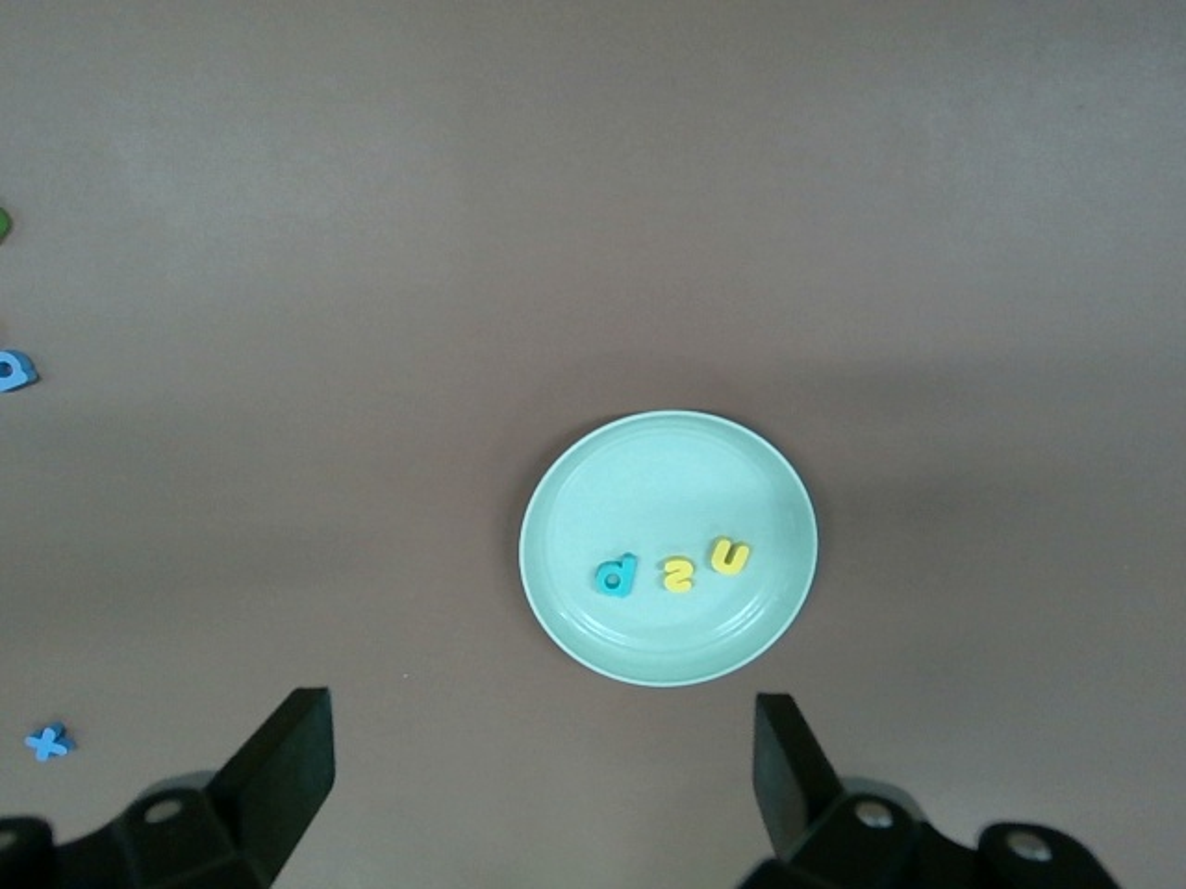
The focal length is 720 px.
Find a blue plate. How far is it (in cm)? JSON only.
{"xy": [664, 489], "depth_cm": 48.5}
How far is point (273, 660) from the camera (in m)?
0.52
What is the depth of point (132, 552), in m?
0.50
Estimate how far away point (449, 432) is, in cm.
47.8
